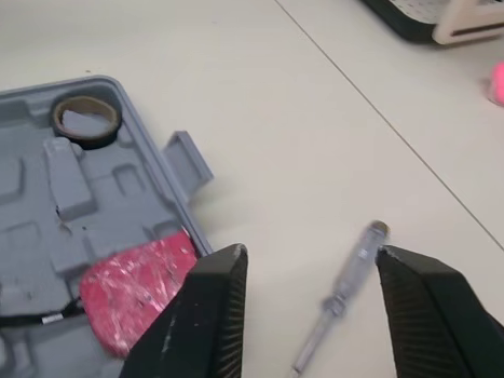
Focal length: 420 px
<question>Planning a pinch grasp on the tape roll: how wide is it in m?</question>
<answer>0.045 m</answer>
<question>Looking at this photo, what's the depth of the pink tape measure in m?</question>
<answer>0.201 m</answer>
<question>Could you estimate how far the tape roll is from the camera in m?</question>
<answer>0.252 m</answer>
